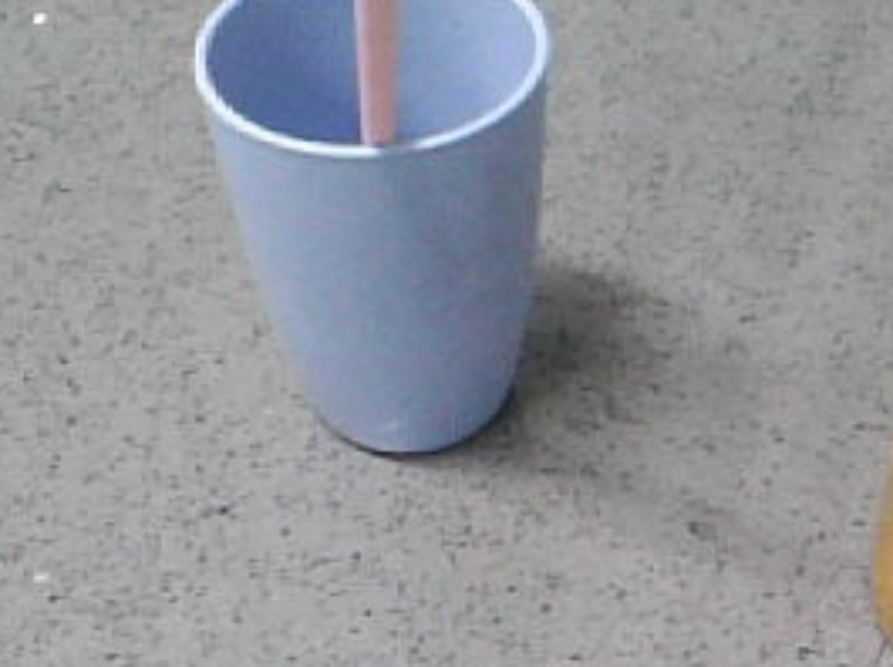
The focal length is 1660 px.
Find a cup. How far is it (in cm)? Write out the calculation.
Pixel: (392, 250)
Endpoints: (234, 203), (537, 203)
Apparent span = 537 - 234 = 303 px
True span ≈ 6.8 cm
Depth = focal length · true span / apparent span = 1660 · 6.8 / 303 = 37.3 cm
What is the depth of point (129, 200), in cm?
50.1
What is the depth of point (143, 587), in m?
0.405
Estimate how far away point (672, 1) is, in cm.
57.4
